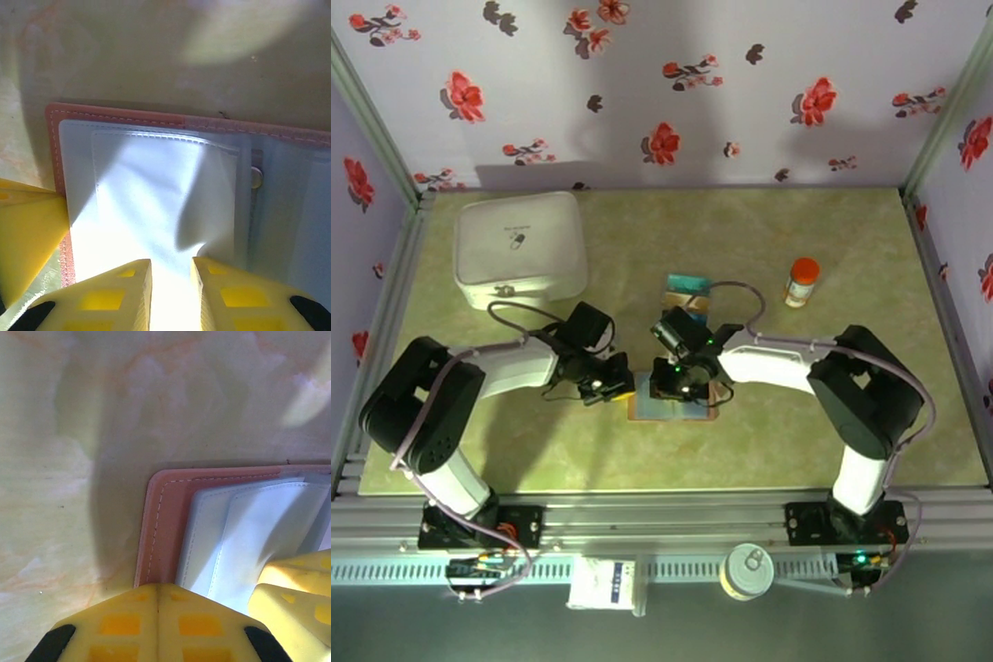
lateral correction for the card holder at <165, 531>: right 2 mm
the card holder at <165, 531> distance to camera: 85 mm
